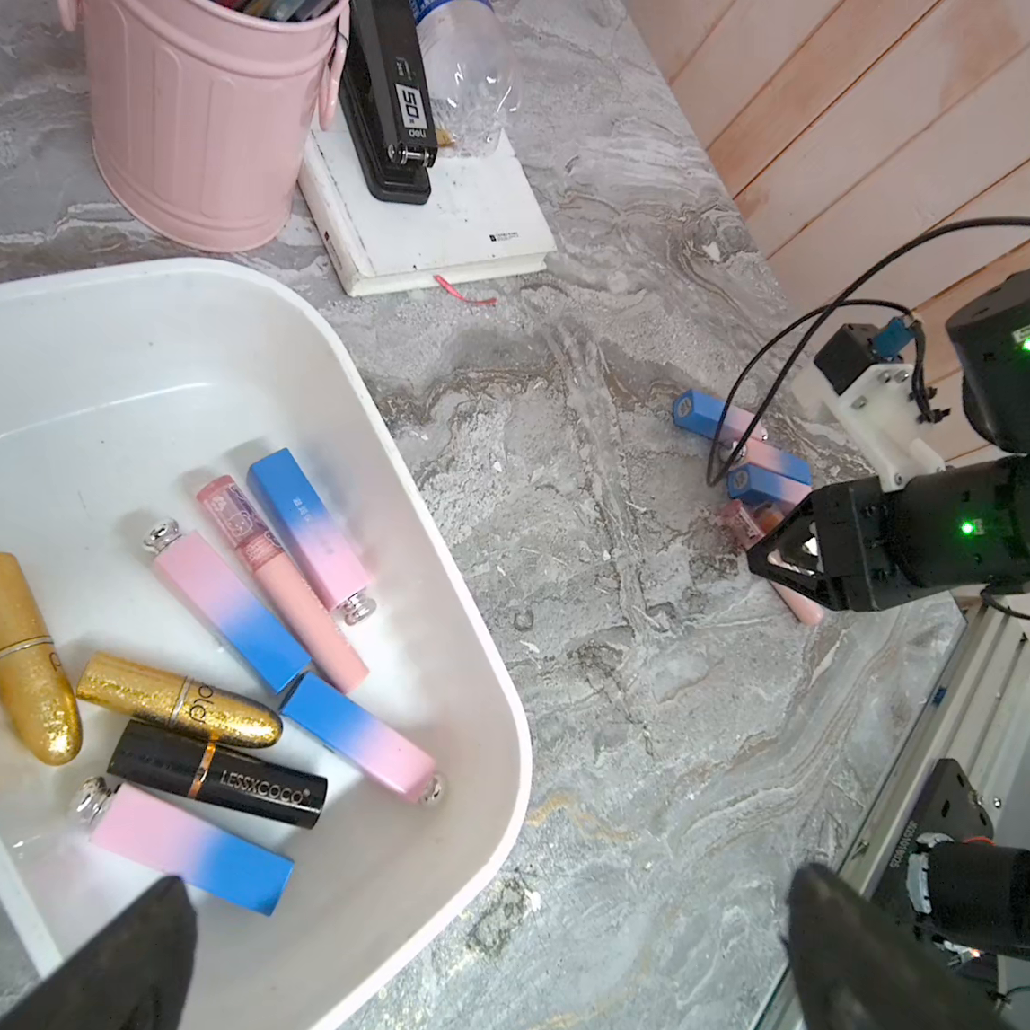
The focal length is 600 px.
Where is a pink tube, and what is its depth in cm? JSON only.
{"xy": [223, 499], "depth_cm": 25.8}
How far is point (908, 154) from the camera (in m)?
0.515
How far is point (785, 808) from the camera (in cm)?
39.5
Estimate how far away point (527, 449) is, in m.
0.363
